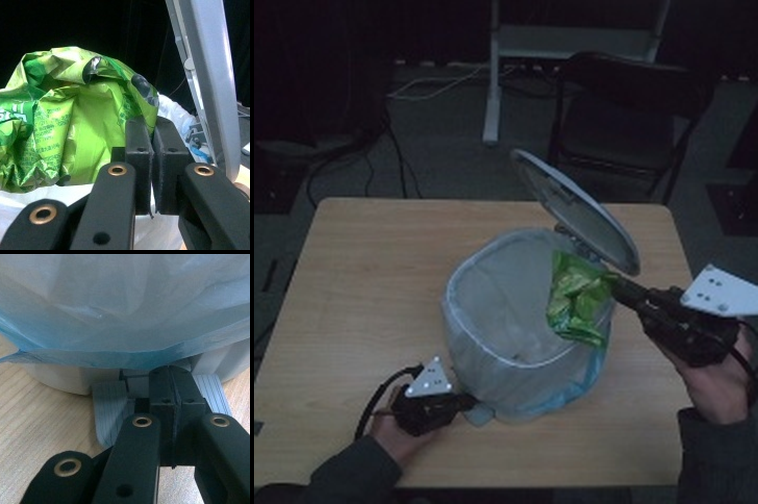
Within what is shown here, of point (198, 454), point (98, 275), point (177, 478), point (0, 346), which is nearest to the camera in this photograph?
point (98, 275)

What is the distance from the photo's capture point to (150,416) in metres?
0.07

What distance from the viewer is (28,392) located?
0.12 m

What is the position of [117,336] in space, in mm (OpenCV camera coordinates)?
(-2, -12, 67)

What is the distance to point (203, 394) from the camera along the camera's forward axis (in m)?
0.10

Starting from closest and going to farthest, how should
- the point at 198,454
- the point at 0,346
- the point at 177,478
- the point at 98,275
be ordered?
1. the point at 98,275
2. the point at 198,454
3. the point at 177,478
4. the point at 0,346

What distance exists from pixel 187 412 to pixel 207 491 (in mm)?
25

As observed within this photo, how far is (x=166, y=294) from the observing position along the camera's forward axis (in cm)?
5.4

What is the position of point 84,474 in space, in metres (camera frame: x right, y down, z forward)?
(-0.010, 0.023, 0.055)

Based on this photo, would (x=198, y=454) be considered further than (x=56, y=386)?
No

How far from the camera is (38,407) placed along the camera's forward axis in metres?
0.12

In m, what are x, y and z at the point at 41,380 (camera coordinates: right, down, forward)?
(-0.043, 0.001, 0.122)

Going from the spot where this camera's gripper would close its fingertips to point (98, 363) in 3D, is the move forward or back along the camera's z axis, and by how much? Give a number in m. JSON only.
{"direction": "back", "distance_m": 0.029}

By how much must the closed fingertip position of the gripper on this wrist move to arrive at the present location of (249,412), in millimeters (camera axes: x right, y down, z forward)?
(51, 13, 13)

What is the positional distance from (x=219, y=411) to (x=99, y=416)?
0.165ft

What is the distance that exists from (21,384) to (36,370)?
0.02m

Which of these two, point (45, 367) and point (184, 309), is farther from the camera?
point (45, 367)

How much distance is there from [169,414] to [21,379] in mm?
90

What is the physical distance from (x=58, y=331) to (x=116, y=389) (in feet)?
0.13

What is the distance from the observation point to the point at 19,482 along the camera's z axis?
0.326 feet

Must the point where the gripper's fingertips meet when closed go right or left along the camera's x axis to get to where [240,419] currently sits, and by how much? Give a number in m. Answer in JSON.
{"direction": "right", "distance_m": 0.043}

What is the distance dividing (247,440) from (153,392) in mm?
34

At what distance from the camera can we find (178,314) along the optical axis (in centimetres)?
6.0

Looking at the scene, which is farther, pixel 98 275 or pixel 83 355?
pixel 83 355

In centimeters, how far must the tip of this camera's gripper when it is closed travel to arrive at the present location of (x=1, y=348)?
10.1

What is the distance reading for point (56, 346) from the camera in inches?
2.93

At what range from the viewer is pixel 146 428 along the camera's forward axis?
0.221ft
